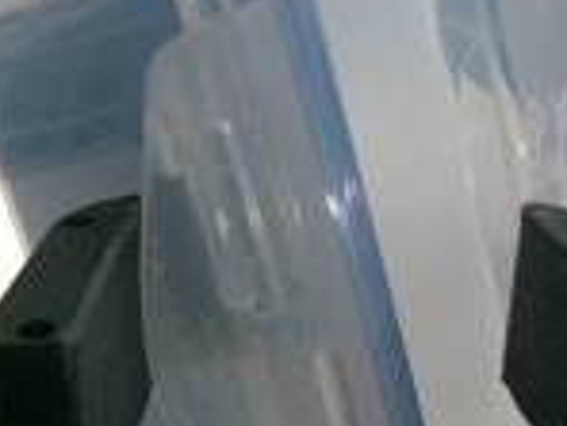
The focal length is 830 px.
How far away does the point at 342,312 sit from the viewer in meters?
0.099

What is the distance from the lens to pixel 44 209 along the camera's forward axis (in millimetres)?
152

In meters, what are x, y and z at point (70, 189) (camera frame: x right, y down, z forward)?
(-0.037, -0.004, 0.144)

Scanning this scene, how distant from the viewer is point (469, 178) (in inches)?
5.60

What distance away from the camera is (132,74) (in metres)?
0.120

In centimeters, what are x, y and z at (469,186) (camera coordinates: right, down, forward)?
(3.1, -0.4, 14.2)

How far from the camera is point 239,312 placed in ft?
0.358

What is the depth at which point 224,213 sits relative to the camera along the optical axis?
4.11 inches

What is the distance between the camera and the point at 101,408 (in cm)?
8.5

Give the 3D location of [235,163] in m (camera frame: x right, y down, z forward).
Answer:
(-0.006, -0.006, 0.101)

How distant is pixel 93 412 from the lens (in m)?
0.082

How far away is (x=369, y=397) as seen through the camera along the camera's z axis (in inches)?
3.98
